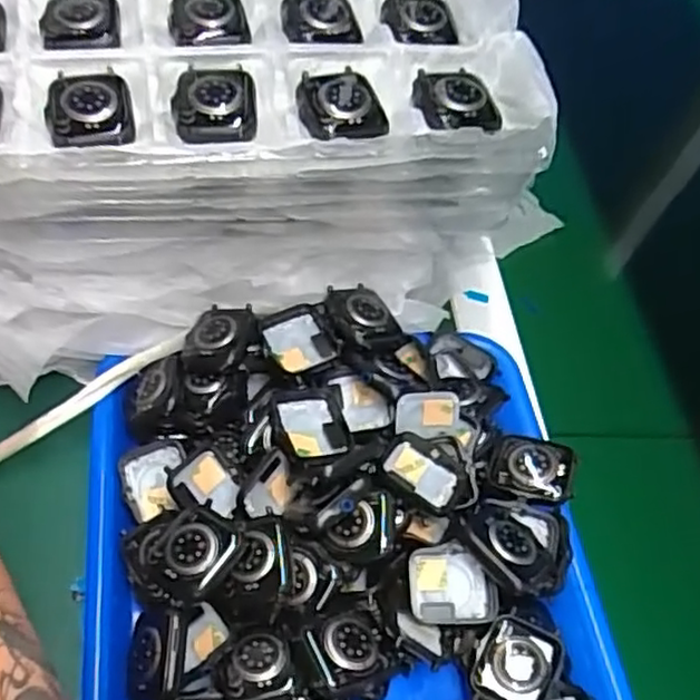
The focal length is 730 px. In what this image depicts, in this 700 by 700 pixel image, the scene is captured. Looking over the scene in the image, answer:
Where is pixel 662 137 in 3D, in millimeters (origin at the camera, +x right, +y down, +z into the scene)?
(371, -248, 990)

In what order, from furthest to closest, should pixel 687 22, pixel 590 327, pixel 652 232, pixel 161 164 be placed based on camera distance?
pixel 590 327
pixel 652 232
pixel 687 22
pixel 161 164

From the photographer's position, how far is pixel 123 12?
1.288 ft

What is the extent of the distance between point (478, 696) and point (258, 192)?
0.26 meters

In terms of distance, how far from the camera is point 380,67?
38.6 cm

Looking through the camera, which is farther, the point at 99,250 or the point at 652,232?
the point at 652,232

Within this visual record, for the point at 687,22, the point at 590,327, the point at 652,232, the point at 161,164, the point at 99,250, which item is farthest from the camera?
the point at 590,327

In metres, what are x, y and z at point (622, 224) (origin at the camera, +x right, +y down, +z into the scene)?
(0.356, -0.159, 1.066)

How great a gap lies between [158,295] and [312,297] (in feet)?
0.29

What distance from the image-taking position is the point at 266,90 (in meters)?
0.37

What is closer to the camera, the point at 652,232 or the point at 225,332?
the point at 225,332

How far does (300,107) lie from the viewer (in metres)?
0.36

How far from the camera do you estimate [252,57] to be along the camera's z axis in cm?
37.0

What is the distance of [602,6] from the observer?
94.6 centimetres

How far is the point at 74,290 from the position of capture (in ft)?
1.25

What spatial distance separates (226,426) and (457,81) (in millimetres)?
205

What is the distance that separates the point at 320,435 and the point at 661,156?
782 mm

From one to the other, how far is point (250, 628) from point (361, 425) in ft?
0.42

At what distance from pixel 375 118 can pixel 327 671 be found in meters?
0.26

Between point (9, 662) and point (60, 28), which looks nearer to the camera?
point (9, 662)

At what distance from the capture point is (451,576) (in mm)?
356

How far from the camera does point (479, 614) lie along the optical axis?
1.146ft

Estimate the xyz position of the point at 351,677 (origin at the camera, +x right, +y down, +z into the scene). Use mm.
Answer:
(1, 144, 306)
